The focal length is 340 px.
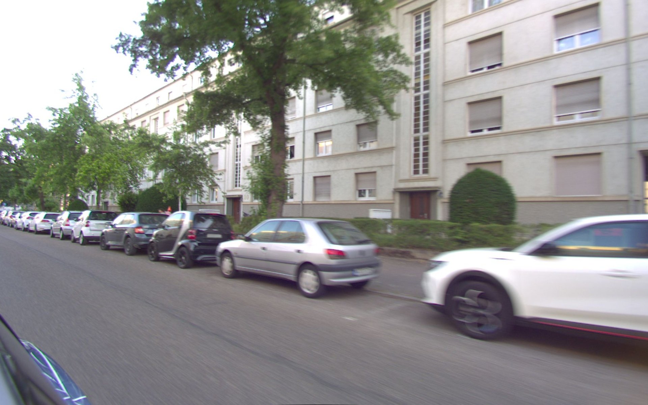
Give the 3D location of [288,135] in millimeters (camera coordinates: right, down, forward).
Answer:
(-1268, -2669, 14070)

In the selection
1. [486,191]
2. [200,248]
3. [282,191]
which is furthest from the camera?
[282,191]

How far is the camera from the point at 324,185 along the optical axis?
23058mm

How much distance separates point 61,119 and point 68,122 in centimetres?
46

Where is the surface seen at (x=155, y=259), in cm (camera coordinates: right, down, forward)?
(-490, 169, 1009)

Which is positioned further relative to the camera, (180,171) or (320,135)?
(320,135)

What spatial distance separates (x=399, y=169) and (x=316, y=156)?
6696 millimetres

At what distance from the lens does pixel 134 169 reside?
31.5 m

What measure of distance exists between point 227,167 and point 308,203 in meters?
10.9

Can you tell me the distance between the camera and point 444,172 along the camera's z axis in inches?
685

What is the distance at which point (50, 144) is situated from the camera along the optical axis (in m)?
28.0

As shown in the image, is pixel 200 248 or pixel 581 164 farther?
pixel 581 164

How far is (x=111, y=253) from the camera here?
39.3ft

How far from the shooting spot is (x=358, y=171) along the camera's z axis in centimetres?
2091

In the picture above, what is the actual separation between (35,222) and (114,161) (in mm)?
7452

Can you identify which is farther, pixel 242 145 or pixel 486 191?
pixel 242 145

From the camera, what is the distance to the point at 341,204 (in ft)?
71.3

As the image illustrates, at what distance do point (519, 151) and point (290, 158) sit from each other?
10302 mm

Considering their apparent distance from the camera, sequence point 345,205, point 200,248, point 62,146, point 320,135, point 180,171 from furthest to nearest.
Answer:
1. point 62,146
2. point 320,135
3. point 345,205
4. point 180,171
5. point 200,248

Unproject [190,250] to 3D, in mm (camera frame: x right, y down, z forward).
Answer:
(-3317, 1228, 8677)

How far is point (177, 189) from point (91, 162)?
35.1 feet

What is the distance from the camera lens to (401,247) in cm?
1106

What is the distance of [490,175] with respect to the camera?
35.3ft
